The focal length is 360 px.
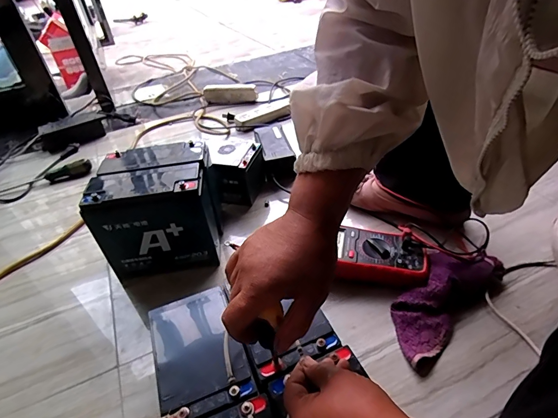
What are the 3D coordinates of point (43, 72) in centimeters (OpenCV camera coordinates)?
(-81.9, -47.4, 123.8)

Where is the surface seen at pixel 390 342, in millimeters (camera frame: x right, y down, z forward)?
(155, 186, 496)

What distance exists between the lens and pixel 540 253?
0.591 metres

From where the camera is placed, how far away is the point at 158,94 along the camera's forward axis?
49.24 inches

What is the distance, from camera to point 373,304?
1.761 feet

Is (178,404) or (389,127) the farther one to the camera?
(178,404)

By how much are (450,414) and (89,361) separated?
48.6 centimetres

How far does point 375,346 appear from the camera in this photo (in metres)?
0.494

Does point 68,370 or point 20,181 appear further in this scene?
point 20,181

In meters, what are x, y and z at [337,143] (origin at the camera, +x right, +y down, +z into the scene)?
(0.051, -0.057, 0.312)

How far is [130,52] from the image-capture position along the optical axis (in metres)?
2.223

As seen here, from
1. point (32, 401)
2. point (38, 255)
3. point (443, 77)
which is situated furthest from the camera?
point (38, 255)

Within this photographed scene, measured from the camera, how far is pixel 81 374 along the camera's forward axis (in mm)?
503

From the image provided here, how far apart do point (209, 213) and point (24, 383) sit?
1.155ft

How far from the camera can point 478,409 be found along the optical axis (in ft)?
1.379

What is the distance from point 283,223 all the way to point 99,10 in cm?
183.3

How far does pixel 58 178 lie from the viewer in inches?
34.63

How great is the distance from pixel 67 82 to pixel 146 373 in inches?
74.26

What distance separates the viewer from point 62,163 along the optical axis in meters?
0.946

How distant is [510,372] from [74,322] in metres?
0.631

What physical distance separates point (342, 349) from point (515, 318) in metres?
0.289

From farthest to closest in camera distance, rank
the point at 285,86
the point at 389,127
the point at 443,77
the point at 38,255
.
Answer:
the point at 285,86
the point at 38,255
the point at 389,127
the point at 443,77
